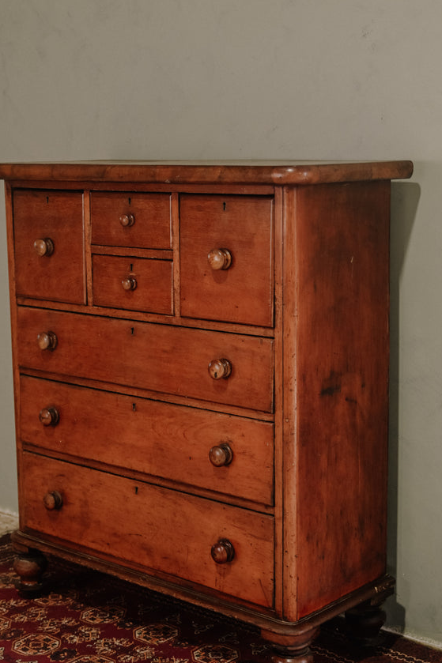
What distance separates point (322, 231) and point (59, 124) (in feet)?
5.03

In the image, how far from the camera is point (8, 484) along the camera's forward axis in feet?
12.7

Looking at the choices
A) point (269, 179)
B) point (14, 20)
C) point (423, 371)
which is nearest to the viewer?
point (269, 179)

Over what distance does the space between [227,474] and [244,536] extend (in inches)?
6.2

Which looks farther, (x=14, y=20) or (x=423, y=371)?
(x=14, y=20)

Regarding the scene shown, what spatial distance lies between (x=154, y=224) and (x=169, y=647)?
116 cm

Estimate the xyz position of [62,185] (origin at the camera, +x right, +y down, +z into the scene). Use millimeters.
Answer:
(-437, -402, 2697)

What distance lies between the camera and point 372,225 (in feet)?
8.16

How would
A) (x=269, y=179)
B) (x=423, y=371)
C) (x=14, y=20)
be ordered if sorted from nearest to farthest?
(x=269, y=179)
(x=423, y=371)
(x=14, y=20)

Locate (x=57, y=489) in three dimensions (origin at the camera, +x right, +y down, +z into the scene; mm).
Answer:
(-479, 463, 2886)

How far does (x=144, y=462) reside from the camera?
2.62m

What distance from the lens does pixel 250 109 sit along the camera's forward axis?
294 centimetres

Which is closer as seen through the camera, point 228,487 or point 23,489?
point 228,487

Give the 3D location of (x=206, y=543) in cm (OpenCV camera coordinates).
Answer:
(-4, 54, 250)

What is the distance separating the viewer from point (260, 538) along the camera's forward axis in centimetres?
238

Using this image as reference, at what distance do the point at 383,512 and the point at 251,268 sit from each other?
32.4 inches

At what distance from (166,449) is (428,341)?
0.76 meters

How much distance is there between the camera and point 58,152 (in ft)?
11.5

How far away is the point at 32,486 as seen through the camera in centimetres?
296

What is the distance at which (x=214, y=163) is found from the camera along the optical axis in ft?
8.64

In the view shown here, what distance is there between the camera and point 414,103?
8.51 ft

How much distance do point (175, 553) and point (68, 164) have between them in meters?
1.07
